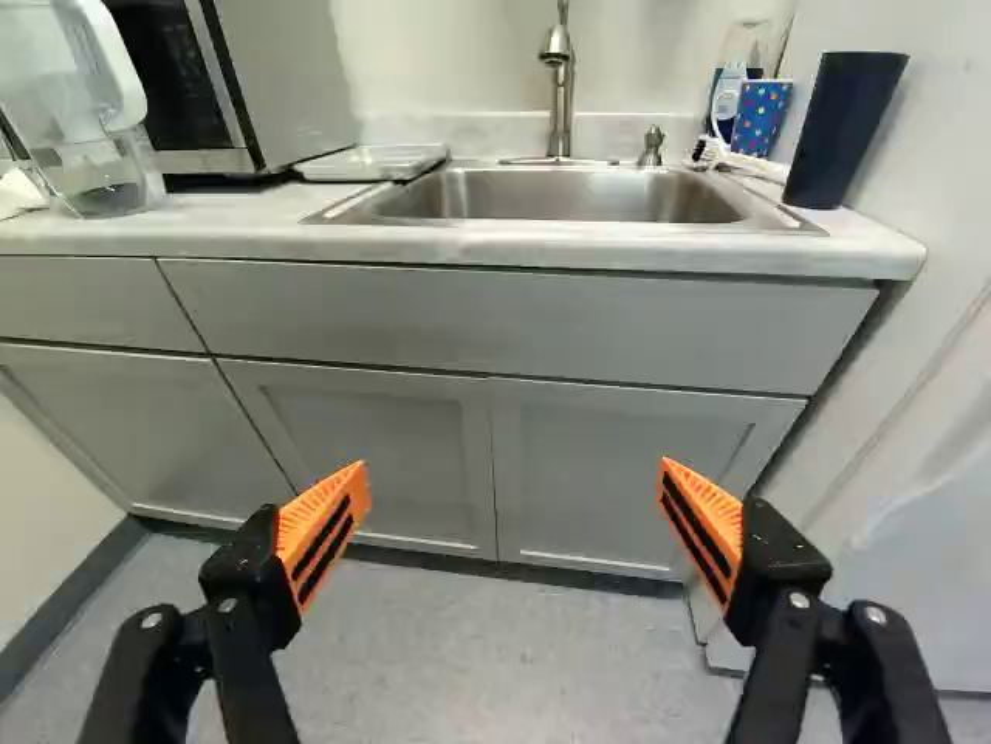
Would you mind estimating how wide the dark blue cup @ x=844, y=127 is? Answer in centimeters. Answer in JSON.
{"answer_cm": 7.9}
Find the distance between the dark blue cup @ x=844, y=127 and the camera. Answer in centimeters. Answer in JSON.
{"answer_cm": 42.5}
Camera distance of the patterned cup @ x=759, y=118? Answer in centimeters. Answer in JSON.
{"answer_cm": 65.6}
